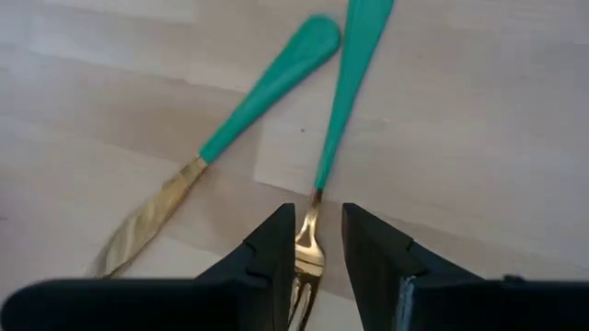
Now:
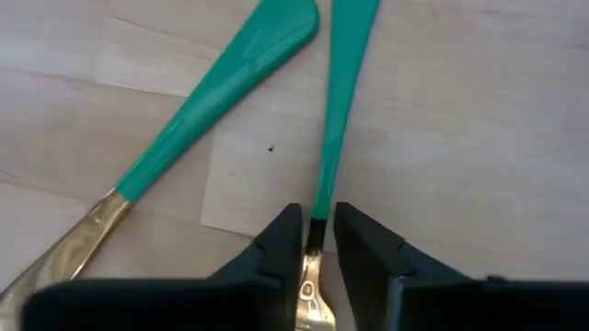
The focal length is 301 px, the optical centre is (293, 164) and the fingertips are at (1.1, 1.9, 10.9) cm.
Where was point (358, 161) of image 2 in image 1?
[362, 143]
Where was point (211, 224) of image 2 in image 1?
[262, 181]
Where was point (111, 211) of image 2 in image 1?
[192, 171]
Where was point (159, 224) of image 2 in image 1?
[227, 180]
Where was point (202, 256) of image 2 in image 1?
[256, 205]
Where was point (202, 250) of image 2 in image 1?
[255, 197]
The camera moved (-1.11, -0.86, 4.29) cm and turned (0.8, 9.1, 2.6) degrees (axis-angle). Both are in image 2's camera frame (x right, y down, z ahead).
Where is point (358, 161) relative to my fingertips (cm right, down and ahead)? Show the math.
Same point in image 1: (362, 143)
Lens distortion: small
Without the rotation = (362, 143) rotated by (-0.8, -9.1, -2.6) degrees = (312, 146)
Disparity in x = 312 − 358 = -46 px
Pixels from centre = 312 − 293 = 19 px
Depth = (focal length × move right − pixels from centre × move ahead) ÷ disparity = (301 × (-1.11) − 19 × 4.29) ÷ (-46) = (-334.11 − 81.51) ÷ (-46) = -415.62 ÷ (-46) = 9.0 cm
Right of the camera = (x − centre x) × depth ÷ focal length = (358 − 293) × 9.0 ÷ 301 = 1.9 cm
Down from the camera = (y − centre y) × depth ÷ focal length = (161 − 164) × 9.0 ÷ 301 = -0.1 cm
From the fingertips = (right, down, depth) − fingertips = (1.9, -0.1, 9.0) − (1.1, 1.9, 10.9) = (0.8, -2.0, -1.9) cm
Between the fingers? no
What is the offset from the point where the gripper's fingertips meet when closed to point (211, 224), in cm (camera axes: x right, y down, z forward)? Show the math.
Same point in image 1: (262, 181)
Lens distortion: small
Without the rotation = (262, 181) rotated by (-0.8, -9.1, -2.6) degrees = (213, 188)
Disparity in y = 188 − 224 = -36 px
Pixels from centre = 188 − 164 = 24 px
Depth = (focal length × move down − pixels from centre × move ahead) ÷ disparity = (301 × (-0.86) − 24 × 4.29) ÷ (-36) = (-258.86 − 102.96) ÷ (-36) = -361.82 ÷ (-36) = 10.1 cm
Right of the camera = (x − centre x) × depth ÷ focal length = (211 − 293) × 10.1 ÷ 301 = -2.8 cm
Down from the camera = (y − centre y) × depth ÷ focal length = (224 − 164) × 10.1 ÷ 301 = 2.0 cm
From the fingertips = (right, down, depth) − fingertips = (-2.8, 2.0, 10.1) − (1.1, 1.9, 10.9) = (-3.9, 0.1, -0.8) cm
Between the fingers? maybe
